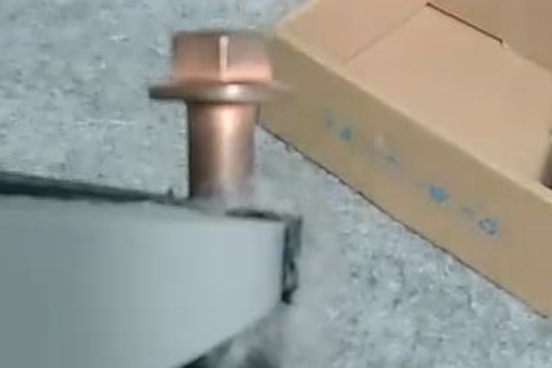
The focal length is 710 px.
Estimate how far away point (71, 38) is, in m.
0.345
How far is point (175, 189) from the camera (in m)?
0.293
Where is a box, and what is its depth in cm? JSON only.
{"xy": [442, 71], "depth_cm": 36.2}
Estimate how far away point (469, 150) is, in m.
0.255
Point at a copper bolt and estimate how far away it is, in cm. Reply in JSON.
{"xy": [222, 71], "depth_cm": 9.3}
